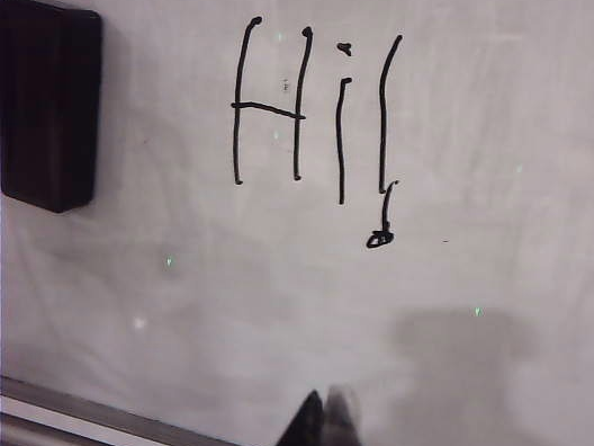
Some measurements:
[request] From the wrist cam's point of view, where is the grey ledge at pixel <113, 434> relative to the gripper's aim, horizontally and vertically, in centimeters?
[reply] 19.2cm to the left and 27.8cm down
[request] Left/right offset of the whiteboard at pixel <563, 107> with respect to the end effector, in centimeters?
[reply] 10.5cm to the right
[request] Determine whether the gripper is lined up with the writing at pixel <298, 116> to a tolerance of 3cm. Write 1 for yes and 0 for no.
[reply] 0
[request] How far apart sideways are the gripper tips and the eraser at pixel <47, 101>, and in what direction, in centimeters?
[reply] 18.0cm to the left
[request] Approach-axis distance from fingertips to the grey ledge at pixel <113, 434>, please. In centimeters, please.
[reply] 18.3cm
